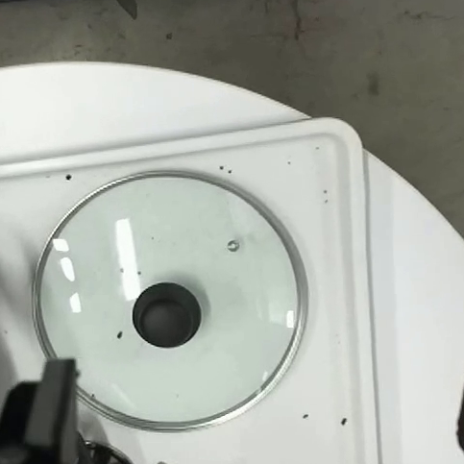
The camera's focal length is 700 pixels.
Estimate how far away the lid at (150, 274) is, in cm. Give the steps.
Physical size ≈ 24.1 cm
Edge pixels: (89, 197), (252, 402)
Apparent size = √((252 - 89)² + (402 - 197)²) = 262 px
Depth = focal length × physical size / apparent size = 700 × 24.1 / 262 = 64.4 cm
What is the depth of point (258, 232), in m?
0.614
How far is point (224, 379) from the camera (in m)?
0.655
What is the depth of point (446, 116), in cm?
123.9
